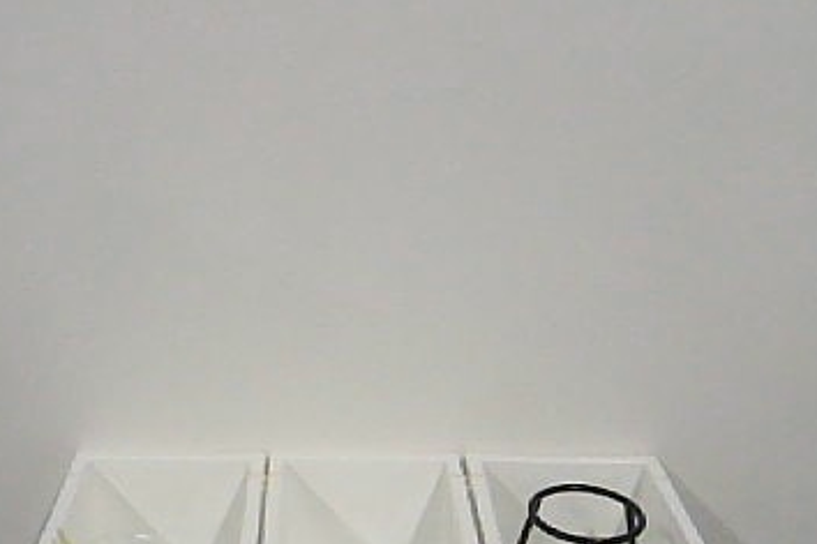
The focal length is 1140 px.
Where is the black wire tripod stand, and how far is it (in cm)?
(585, 515), 92.0 cm
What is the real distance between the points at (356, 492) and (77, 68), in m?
0.39
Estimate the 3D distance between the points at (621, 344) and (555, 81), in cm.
20.6
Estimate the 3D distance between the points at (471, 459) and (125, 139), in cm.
36.5
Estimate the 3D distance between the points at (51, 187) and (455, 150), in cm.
29.6
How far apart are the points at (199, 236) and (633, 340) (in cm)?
34.2
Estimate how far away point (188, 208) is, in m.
0.84
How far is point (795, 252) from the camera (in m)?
0.86
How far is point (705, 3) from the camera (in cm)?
78.2
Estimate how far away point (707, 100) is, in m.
0.81
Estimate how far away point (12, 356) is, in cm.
88.5
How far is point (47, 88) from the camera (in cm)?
80.6
